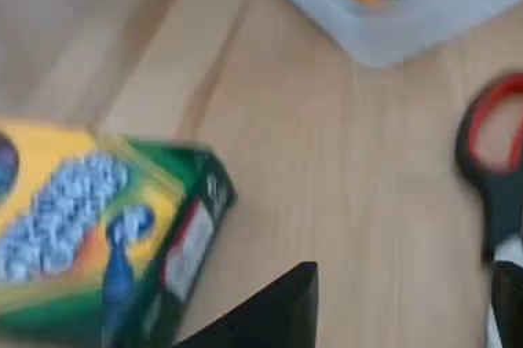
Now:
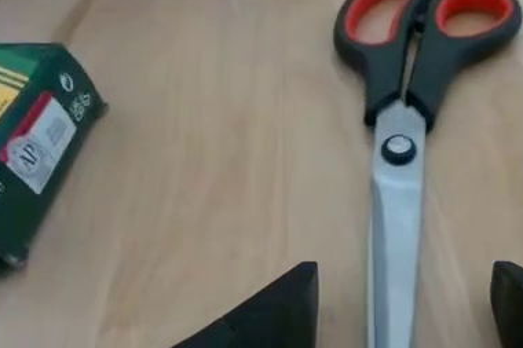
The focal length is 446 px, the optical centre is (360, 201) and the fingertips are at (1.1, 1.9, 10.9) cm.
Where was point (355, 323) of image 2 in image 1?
out of view
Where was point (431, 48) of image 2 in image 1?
out of view
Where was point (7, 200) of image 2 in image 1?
[162, 315]
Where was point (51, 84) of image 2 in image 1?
[200, 189]
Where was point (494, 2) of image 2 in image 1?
out of view
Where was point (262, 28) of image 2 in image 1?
[381, 115]
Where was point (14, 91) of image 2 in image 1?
[172, 200]
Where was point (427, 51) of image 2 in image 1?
out of view
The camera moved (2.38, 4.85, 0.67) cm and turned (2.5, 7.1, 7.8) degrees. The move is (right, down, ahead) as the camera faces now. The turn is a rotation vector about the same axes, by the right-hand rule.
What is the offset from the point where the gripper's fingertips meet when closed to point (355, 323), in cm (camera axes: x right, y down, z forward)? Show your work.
Same point in image 1: out of view, so can't triangulate
Estimated depth: about 10.9 cm
Right of the camera = (x - centre x) * depth / focal length = (355 - 360) * 10.9 / 446 = -0.1 cm
Down from the camera = (y - centre y) * depth / focal length = (323 - 201) * 10.9 / 446 = 3.0 cm
From the fingertips = (right, down, depth) - fingertips = (-0.1, 3.0, 10.9) - (1.1, 1.9, 10.9) = (-1.2, 1.1, 0.0) cm
Between the fingers? maybe
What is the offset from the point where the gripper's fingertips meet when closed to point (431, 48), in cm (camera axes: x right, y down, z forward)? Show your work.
Same point in image 1: out of view, so can't triangulate
Estimated depth: about 16.7 cm
Right of the camera = (x - centre x) * depth / focal length = (431 - 360) * 16.7 / 446 = 2.7 cm
Down from the camera = (y - centre y) * depth / focal length = (48 - 201) * 16.7 / 446 = -5.7 cm
From the fingertips = (right, down, depth) - fingertips = (2.7, -5.7, 16.7) - (1.1, 1.9, 10.9) = (1.6, -7.6, 5.8) cm
Between the fingers? no
